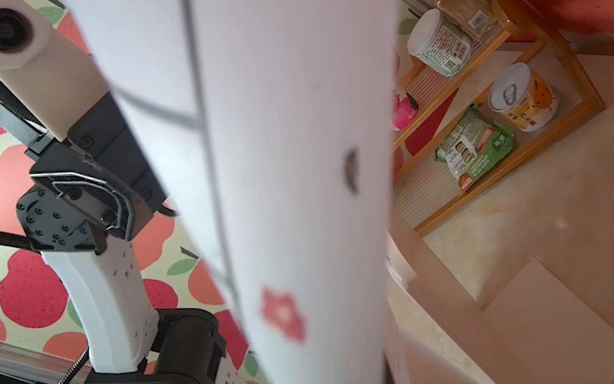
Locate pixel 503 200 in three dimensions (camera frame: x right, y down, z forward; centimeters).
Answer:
(30.2, 1.1, 54.4)

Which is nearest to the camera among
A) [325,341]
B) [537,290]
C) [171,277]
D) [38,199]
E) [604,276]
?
[325,341]

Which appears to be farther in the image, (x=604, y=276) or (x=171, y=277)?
(x=171, y=277)

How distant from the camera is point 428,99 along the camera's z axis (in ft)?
1.86

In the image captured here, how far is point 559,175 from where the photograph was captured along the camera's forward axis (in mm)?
465

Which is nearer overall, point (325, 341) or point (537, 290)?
point (325, 341)

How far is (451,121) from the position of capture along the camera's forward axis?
0.68 metres

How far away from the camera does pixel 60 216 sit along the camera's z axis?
0.32m

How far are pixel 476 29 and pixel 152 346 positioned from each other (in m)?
0.55

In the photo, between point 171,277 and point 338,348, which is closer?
point 338,348

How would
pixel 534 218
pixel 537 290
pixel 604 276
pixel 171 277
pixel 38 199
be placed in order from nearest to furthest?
pixel 38 199 < pixel 604 276 < pixel 537 290 < pixel 534 218 < pixel 171 277

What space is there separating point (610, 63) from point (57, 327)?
1.14 m

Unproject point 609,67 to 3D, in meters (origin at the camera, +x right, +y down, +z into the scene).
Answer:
(0.410, -0.155, 0.442)

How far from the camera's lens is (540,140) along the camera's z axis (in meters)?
0.49

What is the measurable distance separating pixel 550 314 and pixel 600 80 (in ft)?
0.97

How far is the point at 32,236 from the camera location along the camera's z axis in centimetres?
33.8

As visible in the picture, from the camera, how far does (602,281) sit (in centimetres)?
37.9

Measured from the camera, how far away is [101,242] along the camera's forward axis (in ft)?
1.17

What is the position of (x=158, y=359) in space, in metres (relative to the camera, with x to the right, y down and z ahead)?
(-0.164, 0.172, 0.482)

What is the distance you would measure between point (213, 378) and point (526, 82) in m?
0.55

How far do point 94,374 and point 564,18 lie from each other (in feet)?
2.38

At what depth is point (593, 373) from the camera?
14.04 inches

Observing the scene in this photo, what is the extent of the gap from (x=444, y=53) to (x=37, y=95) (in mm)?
443
